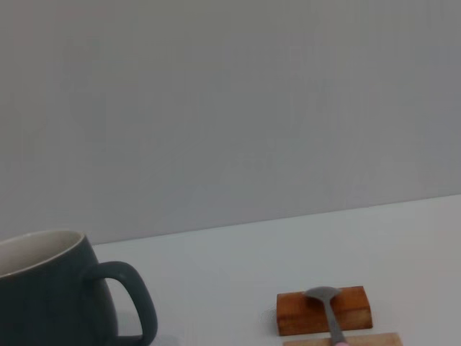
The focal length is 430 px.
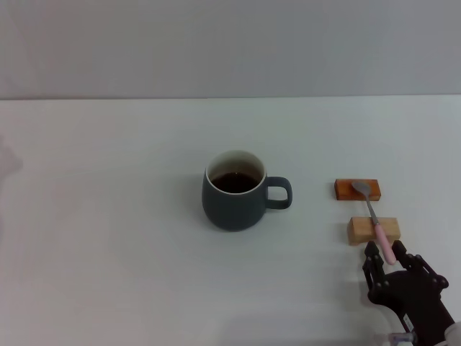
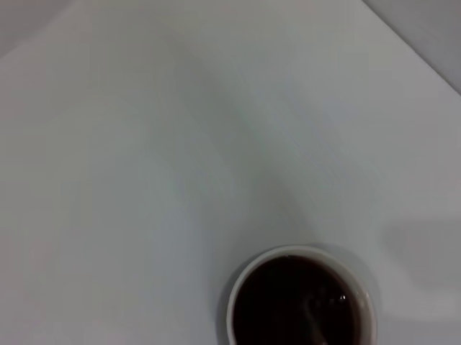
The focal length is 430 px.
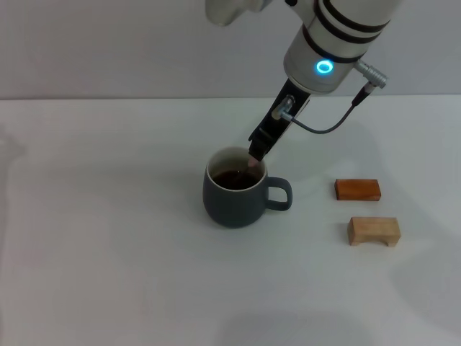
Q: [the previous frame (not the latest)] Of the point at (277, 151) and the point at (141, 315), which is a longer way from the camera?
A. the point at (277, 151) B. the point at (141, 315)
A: A.
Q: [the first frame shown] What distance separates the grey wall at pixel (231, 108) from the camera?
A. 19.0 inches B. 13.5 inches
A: A.
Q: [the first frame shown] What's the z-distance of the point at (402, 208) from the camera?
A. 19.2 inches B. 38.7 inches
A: A.
